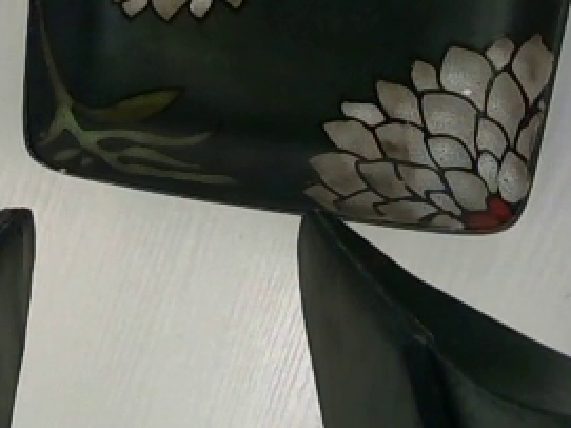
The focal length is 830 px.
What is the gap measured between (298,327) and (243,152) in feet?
0.25

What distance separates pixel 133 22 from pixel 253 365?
149mm

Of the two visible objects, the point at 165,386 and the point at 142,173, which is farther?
the point at 165,386

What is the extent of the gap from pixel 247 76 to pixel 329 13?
39mm

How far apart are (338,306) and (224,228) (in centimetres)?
22.0

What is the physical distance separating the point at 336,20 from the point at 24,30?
12.8cm

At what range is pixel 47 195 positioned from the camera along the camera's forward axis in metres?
0.34

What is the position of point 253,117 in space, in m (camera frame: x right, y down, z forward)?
(-0.013, -0.037, 0.318)

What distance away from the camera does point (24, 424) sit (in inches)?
14.34

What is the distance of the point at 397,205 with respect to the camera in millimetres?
310

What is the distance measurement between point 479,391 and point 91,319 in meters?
0.29

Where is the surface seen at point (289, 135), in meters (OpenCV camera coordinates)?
(0.001, -0.030, 0.317)

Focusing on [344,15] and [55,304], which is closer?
[344,15]

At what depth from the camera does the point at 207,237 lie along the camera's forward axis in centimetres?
34.0

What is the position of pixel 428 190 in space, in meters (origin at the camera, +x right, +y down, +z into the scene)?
(0.051, -0.009, 0.311)

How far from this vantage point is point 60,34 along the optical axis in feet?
1.02

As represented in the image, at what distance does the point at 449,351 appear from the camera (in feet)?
0.29

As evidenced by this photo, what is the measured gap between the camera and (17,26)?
32.7 centimetres

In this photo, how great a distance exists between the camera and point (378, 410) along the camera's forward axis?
0.339 ft

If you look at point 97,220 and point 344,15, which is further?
point 97,220

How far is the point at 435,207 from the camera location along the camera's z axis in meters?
0.31
